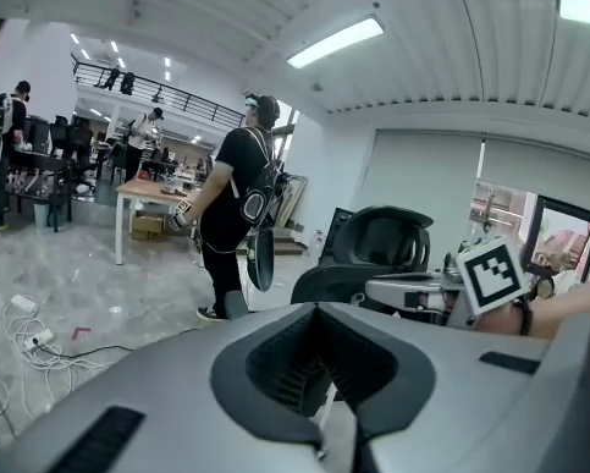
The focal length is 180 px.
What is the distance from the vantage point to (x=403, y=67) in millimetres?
1443

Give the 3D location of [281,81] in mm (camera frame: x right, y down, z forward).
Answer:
(-299, -2709, 2593)

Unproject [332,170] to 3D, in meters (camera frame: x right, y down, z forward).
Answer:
(0.746, -1.315, 3.462)

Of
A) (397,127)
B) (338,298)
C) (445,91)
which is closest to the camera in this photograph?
(338,298)

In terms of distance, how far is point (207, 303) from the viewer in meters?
1.616

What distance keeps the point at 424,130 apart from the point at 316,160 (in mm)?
2234

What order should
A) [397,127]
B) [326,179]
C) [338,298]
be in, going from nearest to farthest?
1. [338,298]
2. [397,127]
3. [326,179]

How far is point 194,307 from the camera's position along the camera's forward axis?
59.40 inches

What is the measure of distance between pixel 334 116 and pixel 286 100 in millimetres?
1064

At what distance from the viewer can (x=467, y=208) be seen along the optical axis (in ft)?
6.056

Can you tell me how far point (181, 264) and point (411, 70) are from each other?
143.73 inches

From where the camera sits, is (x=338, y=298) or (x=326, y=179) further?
(x=326, y=179)

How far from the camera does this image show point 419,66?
1.311 meters

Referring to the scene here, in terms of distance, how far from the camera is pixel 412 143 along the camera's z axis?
2.369 metres

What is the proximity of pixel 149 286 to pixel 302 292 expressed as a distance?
1825mm

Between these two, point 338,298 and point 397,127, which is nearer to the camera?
point 338,298

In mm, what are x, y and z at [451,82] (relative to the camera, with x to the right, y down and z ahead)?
(1862, -1823, 1294)

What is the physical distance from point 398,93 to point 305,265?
3.161 m

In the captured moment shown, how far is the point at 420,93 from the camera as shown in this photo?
1759 mm

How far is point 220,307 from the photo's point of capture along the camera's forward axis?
140.8cm

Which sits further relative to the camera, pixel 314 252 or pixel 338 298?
pixel 314 252

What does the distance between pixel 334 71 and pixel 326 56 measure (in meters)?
0.314

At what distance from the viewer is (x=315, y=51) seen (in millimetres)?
1330
